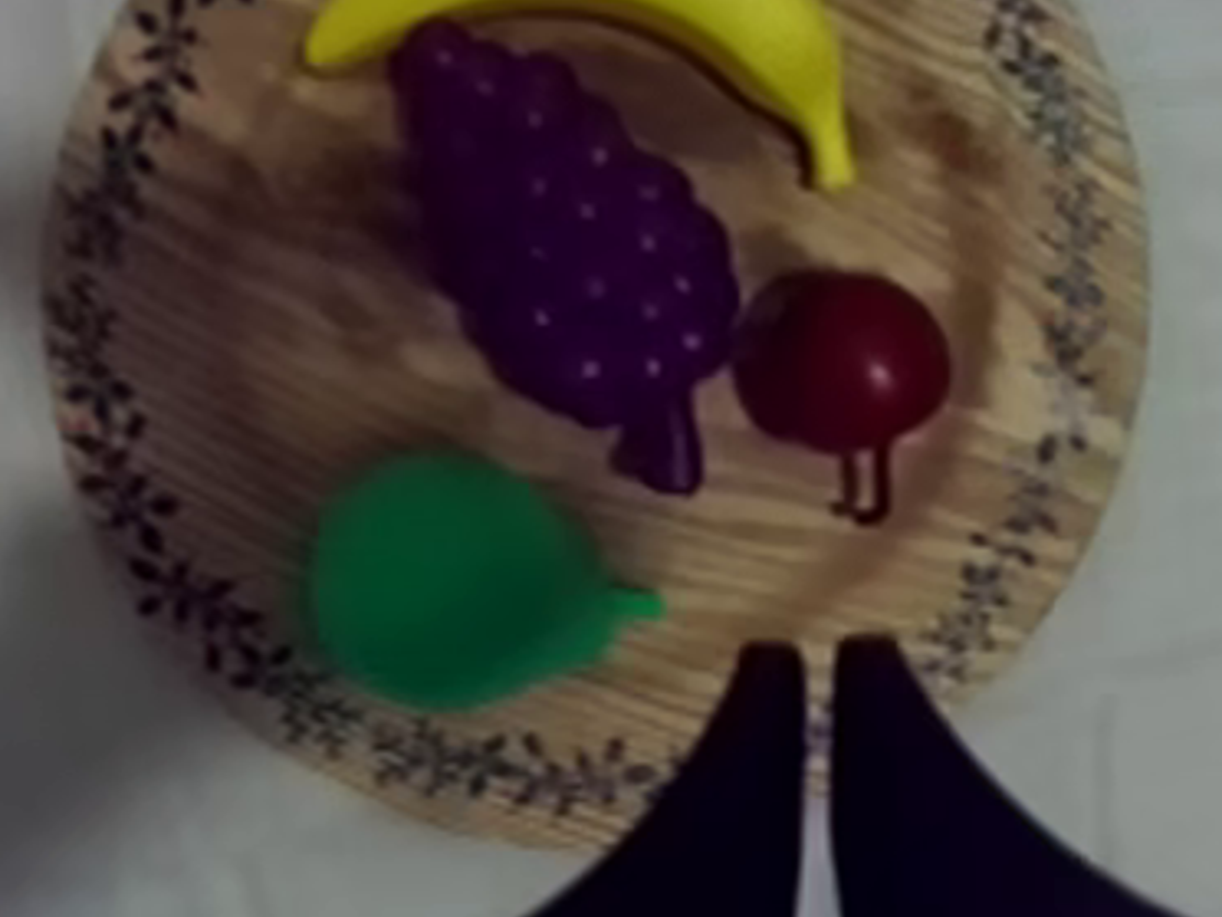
will need to grip the grapes at (566, 244), how wide is it
In centimeters, please.
Answer:
6.5 cm
Can you tell how far the grapes at (566, 244) is from the camera? In centimeters, please.
Answer:
30.7 cm
